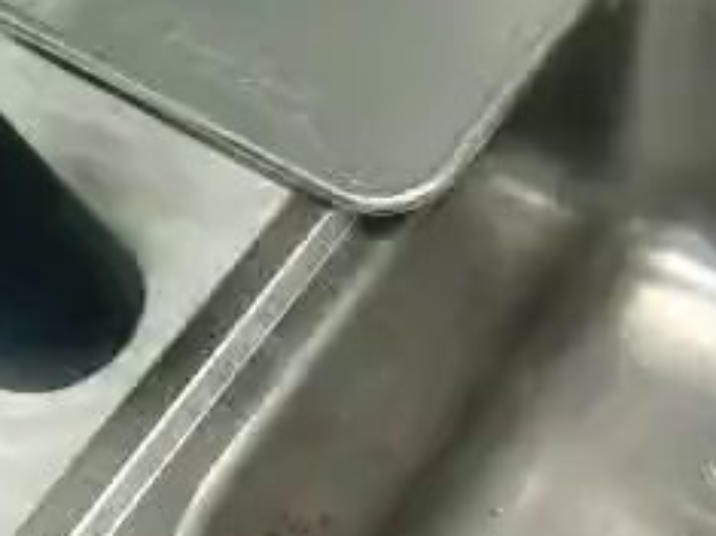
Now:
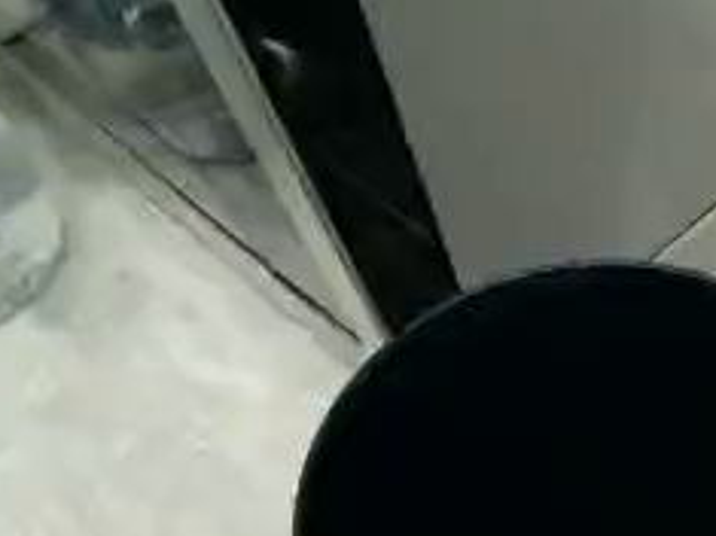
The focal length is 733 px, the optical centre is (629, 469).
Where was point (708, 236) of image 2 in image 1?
out of view
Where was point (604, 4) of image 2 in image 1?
out of view
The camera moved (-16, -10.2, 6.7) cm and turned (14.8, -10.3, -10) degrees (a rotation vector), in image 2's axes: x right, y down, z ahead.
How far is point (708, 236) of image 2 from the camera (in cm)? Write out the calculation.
Same point in image 1: out of view, so can't triangulate
Estimated depth ≈ 33.9 cm
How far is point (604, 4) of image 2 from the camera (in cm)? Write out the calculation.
Same point in image 1: out of view, so can't triangulate
Estimated depth ≈ 21.2 cm
